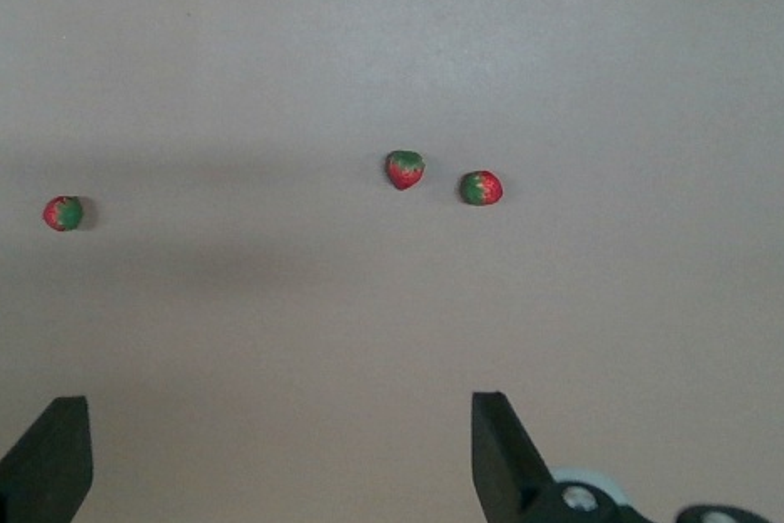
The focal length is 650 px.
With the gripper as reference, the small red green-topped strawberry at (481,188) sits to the right.
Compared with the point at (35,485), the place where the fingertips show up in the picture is higher.
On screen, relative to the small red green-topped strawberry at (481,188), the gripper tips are lower.
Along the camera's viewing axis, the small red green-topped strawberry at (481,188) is 0.57 metres out.
